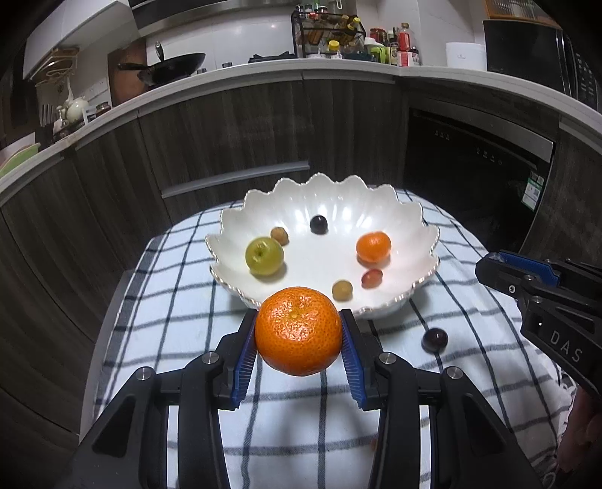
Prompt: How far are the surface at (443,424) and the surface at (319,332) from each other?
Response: 6 cm

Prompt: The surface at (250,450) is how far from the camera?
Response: 14 cm

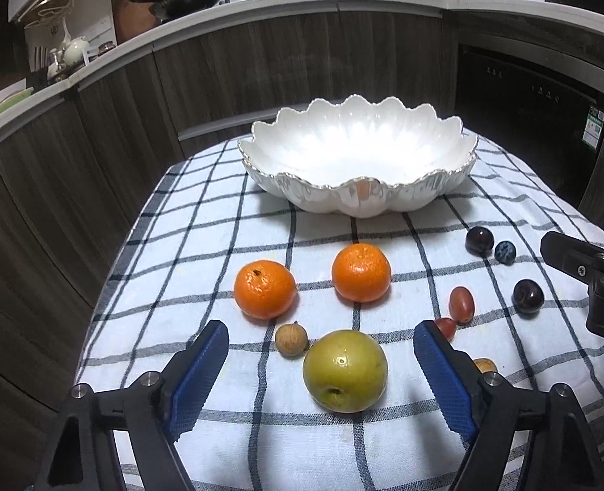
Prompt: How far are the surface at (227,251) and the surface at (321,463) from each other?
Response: 21 cm

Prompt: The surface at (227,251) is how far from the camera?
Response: 27 cm

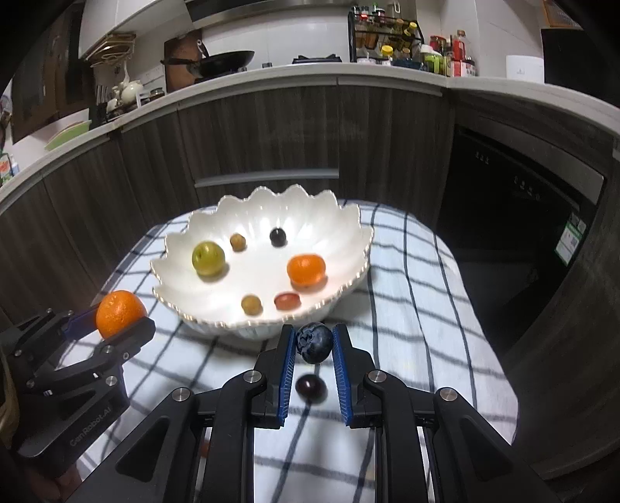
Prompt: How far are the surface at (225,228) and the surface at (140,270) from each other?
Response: 18 cm

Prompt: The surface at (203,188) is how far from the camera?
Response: 88 cm

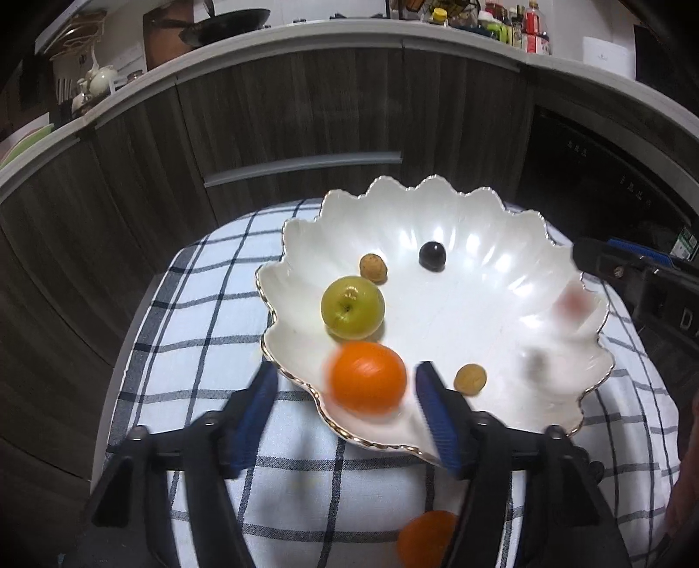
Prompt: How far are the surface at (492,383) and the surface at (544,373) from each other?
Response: 5 cm

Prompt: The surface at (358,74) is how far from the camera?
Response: 49 cm

